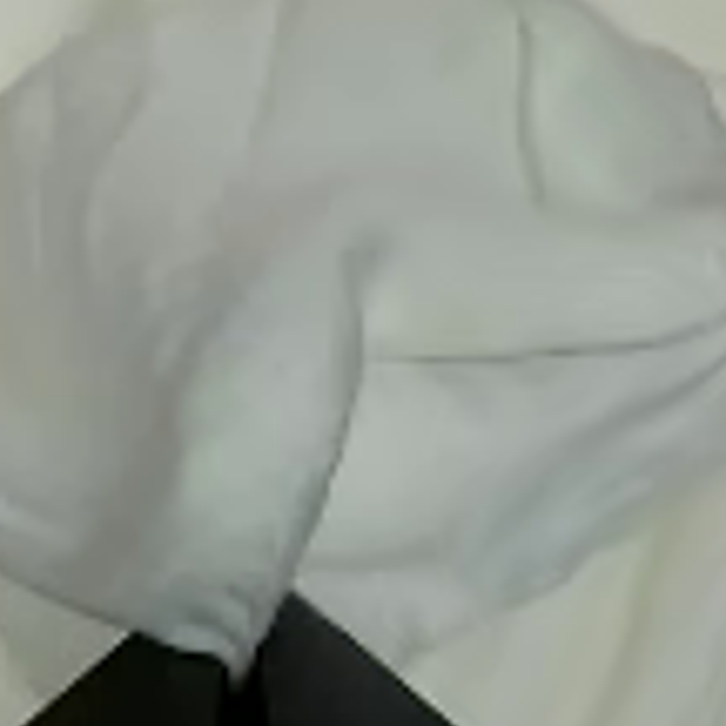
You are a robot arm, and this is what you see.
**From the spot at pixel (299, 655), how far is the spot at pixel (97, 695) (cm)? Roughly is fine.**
2 centimeters.

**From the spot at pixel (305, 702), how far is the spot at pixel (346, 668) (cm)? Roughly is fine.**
1 centimeter.

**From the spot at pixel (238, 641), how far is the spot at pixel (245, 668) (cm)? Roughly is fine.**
1 centimeter.

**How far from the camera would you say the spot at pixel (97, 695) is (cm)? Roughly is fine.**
13 centimeters.

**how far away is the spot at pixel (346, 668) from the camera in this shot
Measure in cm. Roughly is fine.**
14 centimeters.

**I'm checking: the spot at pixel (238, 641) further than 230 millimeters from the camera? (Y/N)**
N.

